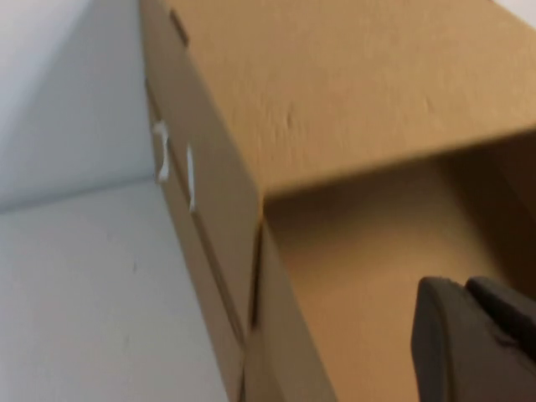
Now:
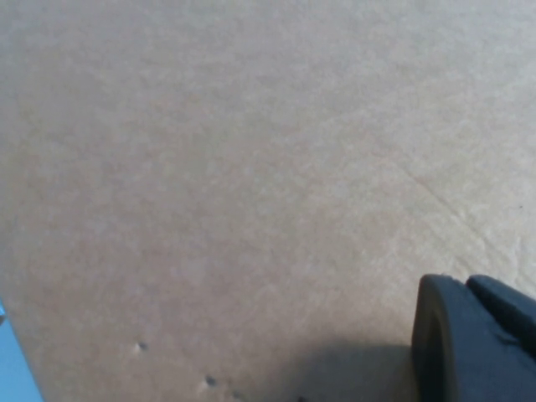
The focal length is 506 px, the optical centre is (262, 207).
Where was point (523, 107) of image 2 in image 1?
[435, 53]
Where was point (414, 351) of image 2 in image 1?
on the gripper
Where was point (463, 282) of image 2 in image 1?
on the gripper
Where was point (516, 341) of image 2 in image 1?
on the gripper
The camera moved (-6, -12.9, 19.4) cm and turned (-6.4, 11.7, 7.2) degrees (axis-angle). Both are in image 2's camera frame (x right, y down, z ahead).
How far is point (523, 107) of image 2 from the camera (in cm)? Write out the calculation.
Match in image 1: (435, 53)
Lens distortion: small
With the camera's turn undone = (435, 53) rotated by (6.4, -11.7, -7.2) degrees = (307, -17)
Parallax in x = 307 − 523 = -216 px
Pixels from centre = 307 − 262 = 45 px
Depth = (focal length × move right − pixels from centre × move ahead) / parallax = (506 × (-6) − 45 × 19.4) / (-216) = (-3036 − 873) / (-216) = -3909 / (-216) = 18.1 cm
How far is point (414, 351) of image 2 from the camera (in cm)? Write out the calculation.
Match in image 1: it moves with the camera, so can't triangulate
Estimated depth ≈ 11.8 cm
